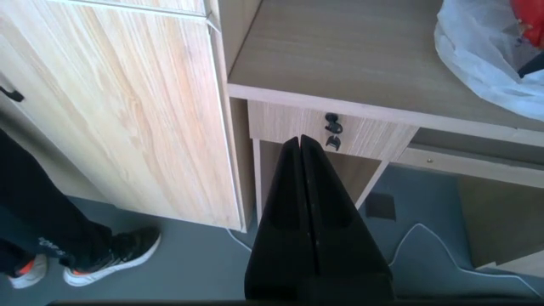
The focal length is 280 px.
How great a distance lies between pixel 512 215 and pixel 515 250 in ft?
0.332

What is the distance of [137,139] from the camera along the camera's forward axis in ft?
1.783

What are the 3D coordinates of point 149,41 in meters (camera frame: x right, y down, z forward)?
(-0.155, -0.149, 0.353)

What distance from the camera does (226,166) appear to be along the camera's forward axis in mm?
576

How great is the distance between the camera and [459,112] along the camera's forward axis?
0.400 metres

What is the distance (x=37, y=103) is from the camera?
1.670ft

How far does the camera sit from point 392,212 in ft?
3.424

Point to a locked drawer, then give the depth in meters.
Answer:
(333, 132), 0.445 meters

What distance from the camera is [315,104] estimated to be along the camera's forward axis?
41.5cm

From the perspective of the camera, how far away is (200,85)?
0.404 metres

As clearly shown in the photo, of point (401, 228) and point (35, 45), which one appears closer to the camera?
point (35, 45)

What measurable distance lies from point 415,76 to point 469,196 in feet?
2.693

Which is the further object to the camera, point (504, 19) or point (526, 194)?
point (526, 194)

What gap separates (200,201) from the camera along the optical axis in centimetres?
74.8

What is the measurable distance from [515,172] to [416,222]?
607mm

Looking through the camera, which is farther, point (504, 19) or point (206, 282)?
point (206, 282)

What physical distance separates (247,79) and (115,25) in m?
0.182

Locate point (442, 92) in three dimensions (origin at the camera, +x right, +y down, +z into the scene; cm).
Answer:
(26.6, -10.1, 42.3)
